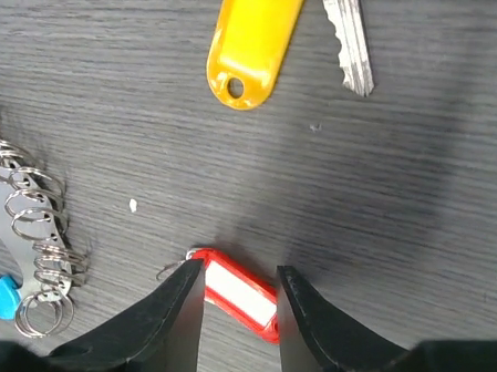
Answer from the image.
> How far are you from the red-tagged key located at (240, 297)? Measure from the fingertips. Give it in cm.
1.3 cm
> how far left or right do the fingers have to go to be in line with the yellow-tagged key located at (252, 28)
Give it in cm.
0.4 cm right
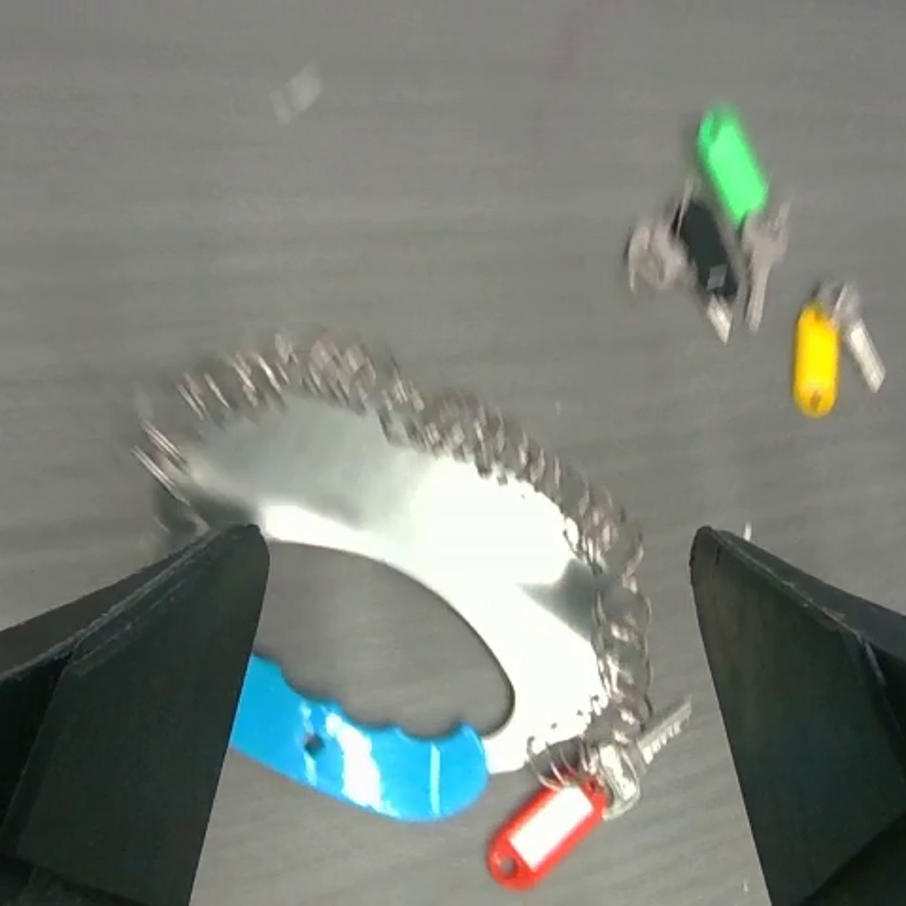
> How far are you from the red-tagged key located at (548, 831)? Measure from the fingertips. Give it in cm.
15.2 cm
